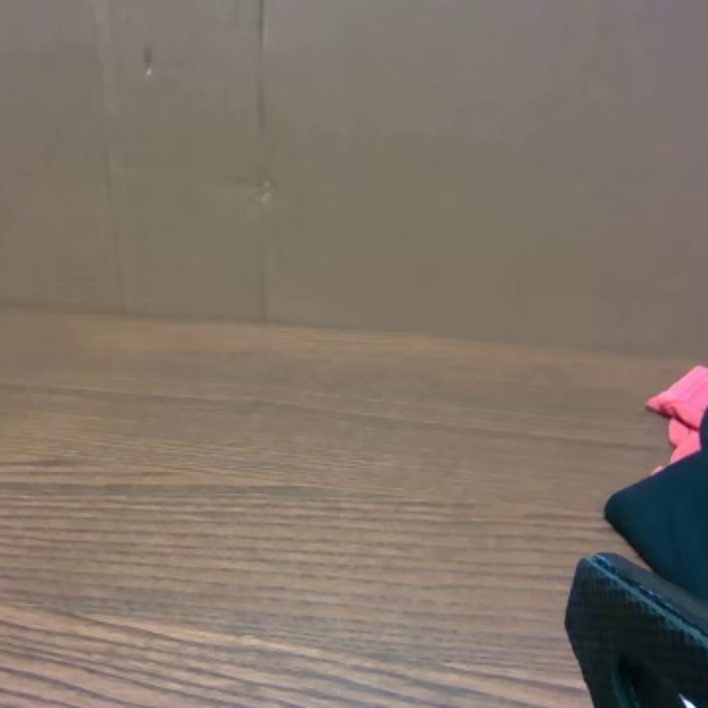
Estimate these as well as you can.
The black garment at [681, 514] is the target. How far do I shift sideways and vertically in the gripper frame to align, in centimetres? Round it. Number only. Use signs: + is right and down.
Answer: [23, 16]
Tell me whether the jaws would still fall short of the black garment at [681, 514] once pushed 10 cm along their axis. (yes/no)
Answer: Yes.
